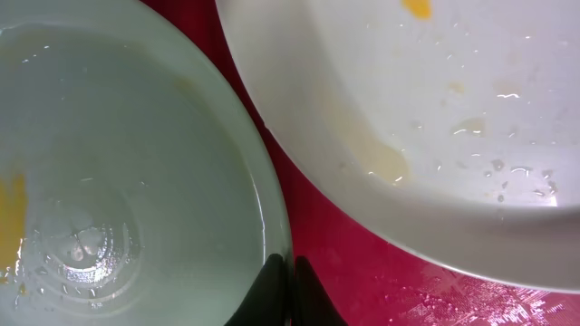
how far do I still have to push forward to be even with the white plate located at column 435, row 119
That'd be 1.7 centimeters.
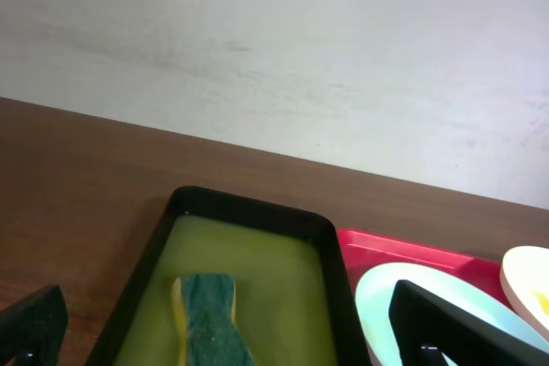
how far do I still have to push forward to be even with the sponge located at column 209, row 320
That'd be 11.9 centimeters.
